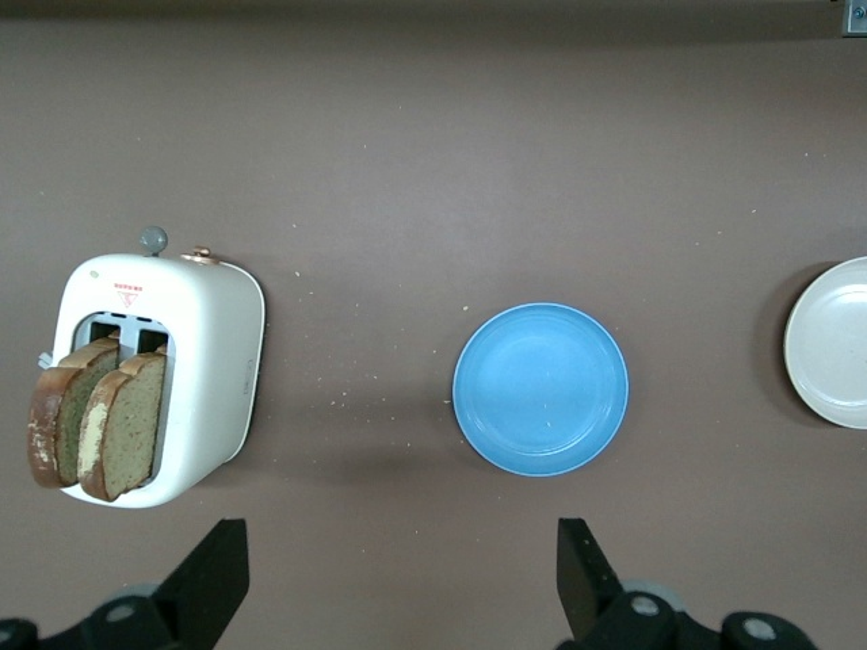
Must the slice go left or right to be in the horizontal centre of the picture?
right
Answer farther or closer: relative to the camera, which way must the slice move to reach the blue plate near (539,392)?
farther
Is the measured width of the blue plate near (539,392) below 30 cm? (Y/N)
Y
The slice is where the blue plate near (539,392) has to end up. Which way does it move, left or right?
left
To bring the blue plate near (539,392) to the toaster, should the robot move it toward the left or the right side of the image?
left
